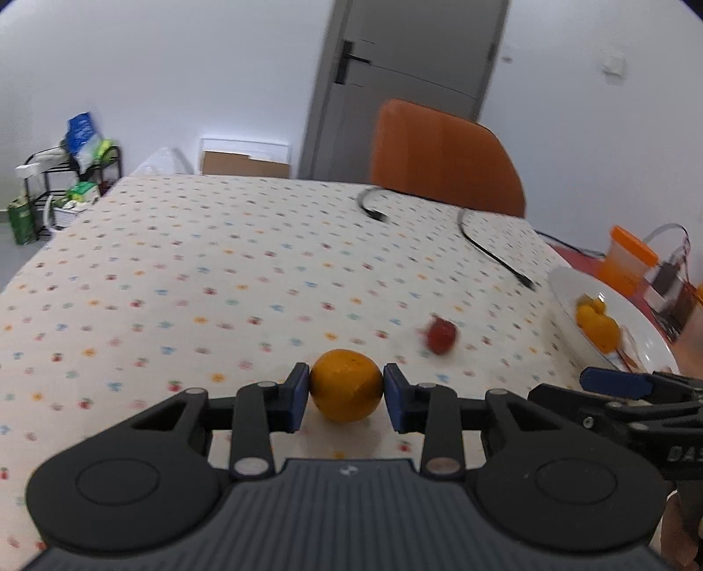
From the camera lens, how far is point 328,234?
33.9 cm

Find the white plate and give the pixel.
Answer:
(567, 298)

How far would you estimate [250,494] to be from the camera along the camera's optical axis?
1.97 inches

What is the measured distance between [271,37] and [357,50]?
1.371 feet

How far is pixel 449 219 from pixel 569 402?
37.8 centimetres

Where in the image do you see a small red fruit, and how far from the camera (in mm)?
(441, 335), 223 mm

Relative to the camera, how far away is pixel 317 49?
4.076 ft

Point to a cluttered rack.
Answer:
(66, 184)

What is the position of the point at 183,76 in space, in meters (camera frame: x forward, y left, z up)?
(1.185, 0.805, 1.056)

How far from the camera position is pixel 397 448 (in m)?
0.161

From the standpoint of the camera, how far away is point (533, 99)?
1095mm

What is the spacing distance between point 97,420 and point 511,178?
0.864 m

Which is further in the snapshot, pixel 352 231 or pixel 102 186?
pixel 102 186

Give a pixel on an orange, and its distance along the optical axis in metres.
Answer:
(346, 383), 0.135 metres

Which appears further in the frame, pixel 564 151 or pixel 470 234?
pixel 564 151

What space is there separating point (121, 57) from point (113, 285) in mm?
1723

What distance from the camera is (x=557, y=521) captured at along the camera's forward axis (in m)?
0.038

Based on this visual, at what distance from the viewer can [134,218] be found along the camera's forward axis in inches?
11.46

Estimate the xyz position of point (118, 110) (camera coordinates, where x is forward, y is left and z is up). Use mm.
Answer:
(1186, 1198, 949)

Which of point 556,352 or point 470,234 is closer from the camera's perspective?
point 556,352

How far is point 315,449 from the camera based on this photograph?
15.2 centimetres
